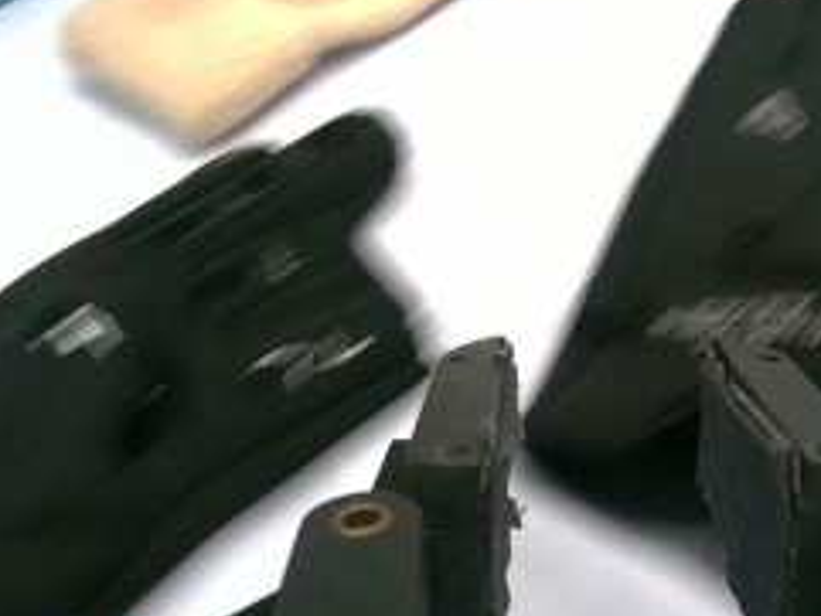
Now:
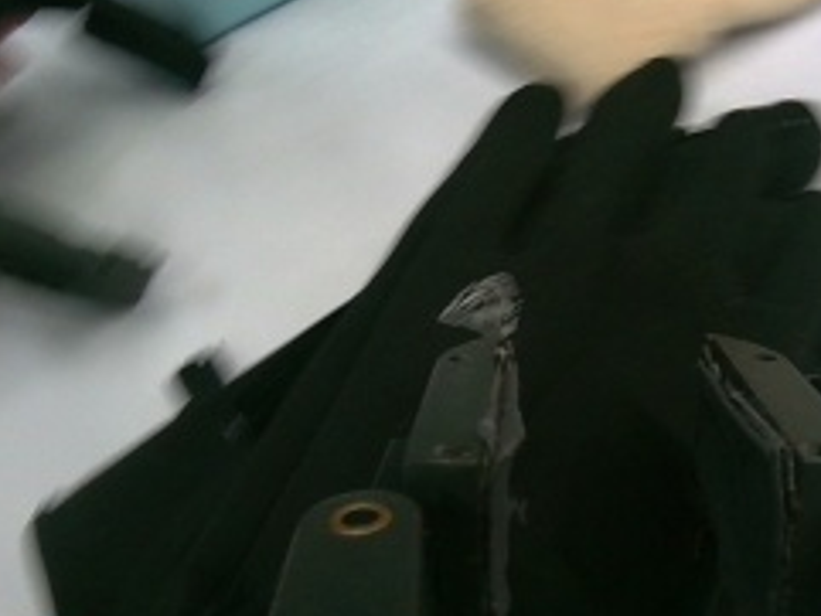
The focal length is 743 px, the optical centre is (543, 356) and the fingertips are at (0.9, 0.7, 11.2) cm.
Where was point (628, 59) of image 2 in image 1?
[219, 87]
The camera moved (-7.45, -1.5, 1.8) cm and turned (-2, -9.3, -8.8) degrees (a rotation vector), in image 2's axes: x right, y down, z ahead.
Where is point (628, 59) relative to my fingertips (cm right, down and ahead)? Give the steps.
Match in image 1: (219, 87)
Lens distortion: small
Without the rotation = (219, 87) rotated by (2, 9.3, 8.8) degrees = (395, 36)
Shift in x = 395 - 628 = -233 px
Pixels from centre = 395 - 543 = -148 px
Depth = (focal length * move right - pixels from centre * move ahead) / shift = (743 * (-7.45) - (-148) * 1.8) / (-233) = (-5535.35 - (-266.4)) / (-233) = -5268.95 / (-233) = 22.6 cm
Right of the camera = (x - centre x) * depth / focal length = (628 - 543) * 22.6 / 743 = 2.6 cm
Down from the camera = (y - centre y) * depth / focal length = (59 - 356) * 22.6 / 743 = -9.0 cm
Offset = (right, down, depth) - fingertips = (2.6, -9.0, 22.6) - (0.9, 0.7, 11.2) = (1.7, -9.7, 11.4) cm
Between the fingers? no
